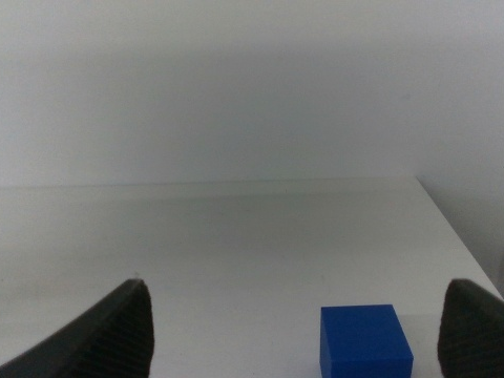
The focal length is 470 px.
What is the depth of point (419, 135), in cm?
63.3
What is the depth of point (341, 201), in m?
0.605
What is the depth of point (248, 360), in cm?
35.8
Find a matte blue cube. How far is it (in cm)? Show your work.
Location: (366, 352)
Endpoints: (320, 341), (406, 341)
Size in the image = 406 - 320 = 86 px
Physical size ≈ 5.5 cm
Depth = focal length × physical size / size in the image = 470 × 5.5 / 86 = 30.1 cm
